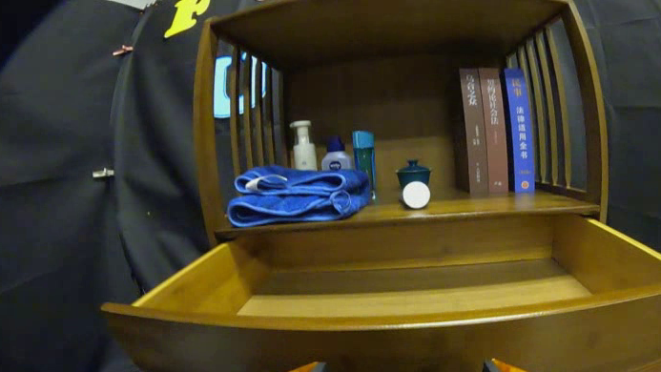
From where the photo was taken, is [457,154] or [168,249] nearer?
[457,154]

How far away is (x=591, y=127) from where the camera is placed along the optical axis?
29.9cm

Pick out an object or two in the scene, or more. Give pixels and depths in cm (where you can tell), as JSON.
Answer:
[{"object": "folded blue towel", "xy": [299, 195], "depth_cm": 39.9}, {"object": "small blue-and-white bottle", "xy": [335, 154], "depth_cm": 60.9}, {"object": "dark teal lidded cup", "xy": [413, 173], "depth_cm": 56.2}, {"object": "wooden drawer", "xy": [418, 340], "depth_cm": 13.0}, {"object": "countertop", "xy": [475, 206]}]

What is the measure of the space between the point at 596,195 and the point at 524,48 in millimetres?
404

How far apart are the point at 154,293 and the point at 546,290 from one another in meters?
0.42

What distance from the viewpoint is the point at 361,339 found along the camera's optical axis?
0.14 meters

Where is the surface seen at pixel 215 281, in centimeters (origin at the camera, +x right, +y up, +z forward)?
(-13.9, -11.7, 33.0)

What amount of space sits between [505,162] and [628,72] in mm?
700

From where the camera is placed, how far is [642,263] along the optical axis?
160mm

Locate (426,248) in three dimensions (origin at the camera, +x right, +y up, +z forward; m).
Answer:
(0.139, -0.103, 0.429)

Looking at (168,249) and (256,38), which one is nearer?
(256,38)

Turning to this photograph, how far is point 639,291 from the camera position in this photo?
0.10 metres

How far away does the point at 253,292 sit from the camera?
1.361 feet

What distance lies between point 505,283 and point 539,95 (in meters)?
0.41

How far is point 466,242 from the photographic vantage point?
1.353ft

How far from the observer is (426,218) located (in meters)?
0.34

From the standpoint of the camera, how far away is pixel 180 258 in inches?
46.63
